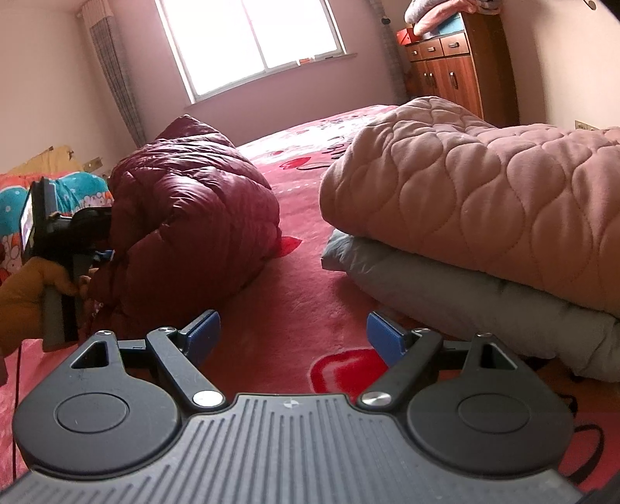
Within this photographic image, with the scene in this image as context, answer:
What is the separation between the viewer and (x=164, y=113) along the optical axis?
78.91 inches

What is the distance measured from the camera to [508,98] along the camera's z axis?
3.475 feet

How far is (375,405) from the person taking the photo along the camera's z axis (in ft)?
0.185

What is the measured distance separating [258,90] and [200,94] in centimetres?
51.1

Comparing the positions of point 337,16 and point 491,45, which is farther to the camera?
point 337,16

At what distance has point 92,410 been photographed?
4.3cm

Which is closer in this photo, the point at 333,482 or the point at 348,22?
the point at 333,482

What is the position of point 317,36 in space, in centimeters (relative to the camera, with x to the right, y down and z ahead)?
(7.1, -175.2, 180.5)

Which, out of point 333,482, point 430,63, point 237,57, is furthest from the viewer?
point 237,57

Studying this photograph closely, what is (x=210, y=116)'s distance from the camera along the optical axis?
6.707 feet

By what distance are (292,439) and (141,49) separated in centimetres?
289.2

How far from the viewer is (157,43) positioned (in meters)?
1.697

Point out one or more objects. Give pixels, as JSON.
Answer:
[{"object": "red patterned plush bed cover", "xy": [295, 295]}, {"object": "mustard-yellow sleeve", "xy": [19, 299]}]

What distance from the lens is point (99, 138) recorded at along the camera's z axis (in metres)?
1.873

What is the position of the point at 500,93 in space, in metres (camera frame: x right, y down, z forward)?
(0.994, -0.834, 1.049)

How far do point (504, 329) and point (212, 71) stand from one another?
8.317 ft

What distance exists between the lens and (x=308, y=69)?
190.7 centimetres

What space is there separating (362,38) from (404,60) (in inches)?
15.51
